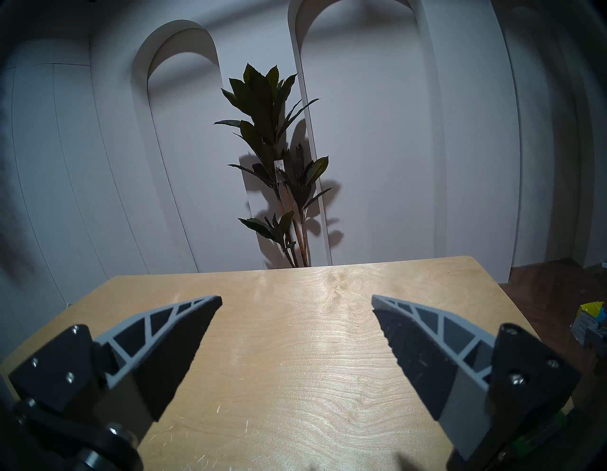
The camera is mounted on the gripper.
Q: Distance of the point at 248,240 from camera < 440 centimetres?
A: Yep
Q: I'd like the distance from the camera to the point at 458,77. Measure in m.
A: 1.103 metres
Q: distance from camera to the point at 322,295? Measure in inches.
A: 19.6 inches
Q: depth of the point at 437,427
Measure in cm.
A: 20.8 centimetres
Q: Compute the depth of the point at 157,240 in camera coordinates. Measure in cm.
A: 192.9 centimetres
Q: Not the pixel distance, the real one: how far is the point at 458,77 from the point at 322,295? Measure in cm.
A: 146.8 centimetres
